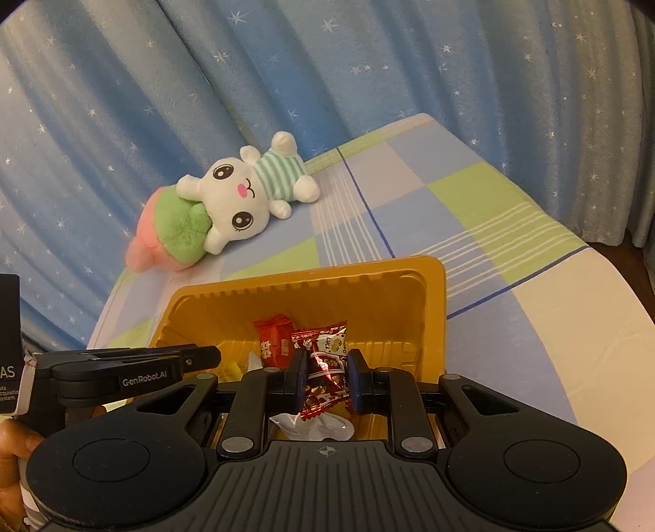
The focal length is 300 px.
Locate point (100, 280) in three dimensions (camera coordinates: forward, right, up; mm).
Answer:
(774, -709, 11)

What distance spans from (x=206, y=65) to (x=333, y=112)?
27.1 centimetres

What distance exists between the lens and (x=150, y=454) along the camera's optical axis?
0.048 meters

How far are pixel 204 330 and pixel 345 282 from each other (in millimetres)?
185

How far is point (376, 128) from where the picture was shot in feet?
1.775

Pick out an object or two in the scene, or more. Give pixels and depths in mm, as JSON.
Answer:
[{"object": "red foil candy", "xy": [324, 368], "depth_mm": 138}]

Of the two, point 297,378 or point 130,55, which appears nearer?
point 297,378

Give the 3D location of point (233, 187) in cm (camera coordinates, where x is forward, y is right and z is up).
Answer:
(38.6, -12.6, 12.9)

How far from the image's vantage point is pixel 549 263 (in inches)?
8.03

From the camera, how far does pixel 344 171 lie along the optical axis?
1.472 ft

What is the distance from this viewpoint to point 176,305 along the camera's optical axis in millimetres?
296

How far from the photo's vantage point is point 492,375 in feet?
0.597

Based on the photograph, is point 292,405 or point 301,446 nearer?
point 301,446

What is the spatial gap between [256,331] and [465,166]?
30.7 centimetres

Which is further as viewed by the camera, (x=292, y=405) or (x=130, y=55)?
(x=130, y=55)

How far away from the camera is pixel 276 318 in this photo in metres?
0.255

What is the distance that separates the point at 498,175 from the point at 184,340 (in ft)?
1.276

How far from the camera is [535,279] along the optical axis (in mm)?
204
